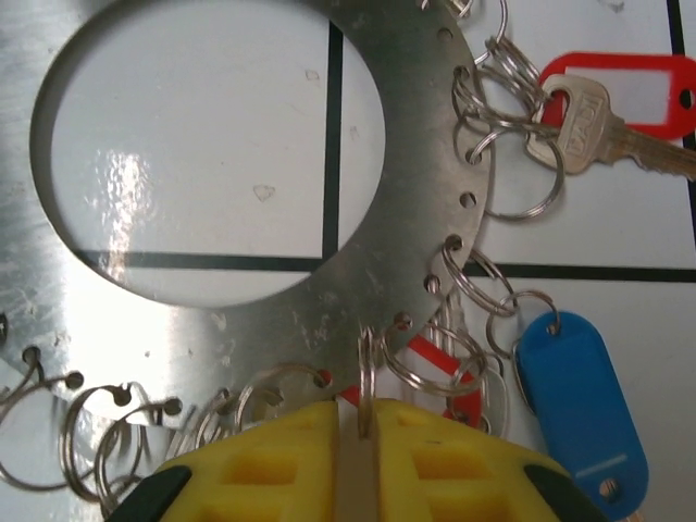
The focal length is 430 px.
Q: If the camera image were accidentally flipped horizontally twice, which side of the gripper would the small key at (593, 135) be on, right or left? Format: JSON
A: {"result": "right"}
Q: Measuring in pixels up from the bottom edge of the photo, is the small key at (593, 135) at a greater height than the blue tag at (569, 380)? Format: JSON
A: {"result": "yes"}
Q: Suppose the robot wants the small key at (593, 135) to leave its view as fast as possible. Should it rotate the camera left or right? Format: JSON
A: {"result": "left"}
